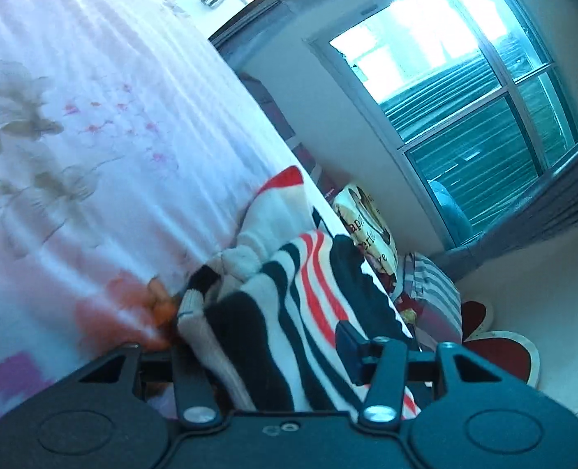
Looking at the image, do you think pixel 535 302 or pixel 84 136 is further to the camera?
pixel 535 302

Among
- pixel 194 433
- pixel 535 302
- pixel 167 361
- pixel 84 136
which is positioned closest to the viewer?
pixel 194 433

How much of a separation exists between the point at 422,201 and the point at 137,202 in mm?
1840

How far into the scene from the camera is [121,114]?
142 mm

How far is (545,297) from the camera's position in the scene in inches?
55.58

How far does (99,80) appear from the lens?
0.136 m

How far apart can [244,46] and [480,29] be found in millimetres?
1433

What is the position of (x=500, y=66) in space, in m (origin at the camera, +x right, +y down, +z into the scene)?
(1.293, -1.071, 1.333)

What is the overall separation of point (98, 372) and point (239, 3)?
3684mm

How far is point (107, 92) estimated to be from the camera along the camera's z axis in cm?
13.8

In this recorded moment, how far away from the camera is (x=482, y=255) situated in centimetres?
170.2

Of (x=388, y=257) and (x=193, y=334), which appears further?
(x=388, y=257)

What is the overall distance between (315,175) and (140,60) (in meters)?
1.380

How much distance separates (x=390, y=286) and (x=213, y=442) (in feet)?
4.104

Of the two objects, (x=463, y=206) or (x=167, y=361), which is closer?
(x=167, y=361)

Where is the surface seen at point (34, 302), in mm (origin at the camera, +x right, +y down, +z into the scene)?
(-79, 19, 68)

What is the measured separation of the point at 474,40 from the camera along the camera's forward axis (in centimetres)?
135.9

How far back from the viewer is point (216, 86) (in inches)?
10.74

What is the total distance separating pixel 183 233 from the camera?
5.71 inches

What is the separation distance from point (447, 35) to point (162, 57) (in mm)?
1953

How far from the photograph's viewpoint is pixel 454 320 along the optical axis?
51.99 inches

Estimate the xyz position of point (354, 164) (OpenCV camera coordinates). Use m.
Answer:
(0.377, -0.406, 1.699)

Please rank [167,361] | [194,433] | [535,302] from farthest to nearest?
1. [535,302]
2. [167,361]
3. [194,433]
